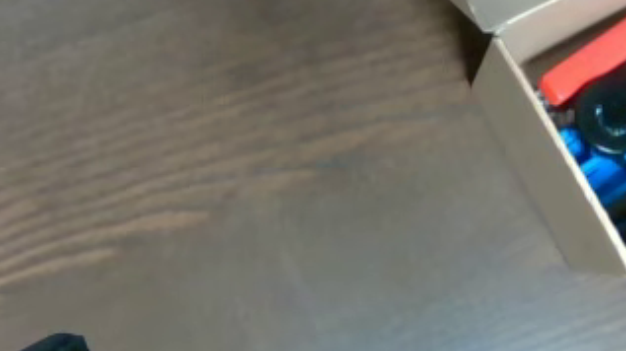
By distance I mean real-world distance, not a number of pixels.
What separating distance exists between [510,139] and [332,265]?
134 mm

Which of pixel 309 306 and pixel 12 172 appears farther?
pixel 12 172

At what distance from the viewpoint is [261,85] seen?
425 mm

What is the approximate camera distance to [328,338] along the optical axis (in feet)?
1.307

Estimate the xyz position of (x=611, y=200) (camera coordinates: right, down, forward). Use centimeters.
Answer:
(17.9, 1.5, 36.9)

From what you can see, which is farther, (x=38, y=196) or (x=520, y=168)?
(x=38, y=196)

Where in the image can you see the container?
(540, 164)

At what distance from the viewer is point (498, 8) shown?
12.52 inches

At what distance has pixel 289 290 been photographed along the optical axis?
0.405 meters

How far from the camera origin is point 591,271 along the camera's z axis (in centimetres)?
37.4

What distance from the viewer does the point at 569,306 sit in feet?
1.256

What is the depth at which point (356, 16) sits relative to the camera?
0.424m

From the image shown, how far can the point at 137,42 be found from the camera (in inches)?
17.30

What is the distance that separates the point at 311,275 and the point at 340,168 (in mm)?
69

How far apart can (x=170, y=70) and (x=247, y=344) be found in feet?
0.603

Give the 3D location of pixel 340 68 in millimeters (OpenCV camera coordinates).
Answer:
(19, -71, 421)

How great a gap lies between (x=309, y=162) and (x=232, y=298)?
97 mm

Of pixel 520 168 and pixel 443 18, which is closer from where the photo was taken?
pixel 520 168
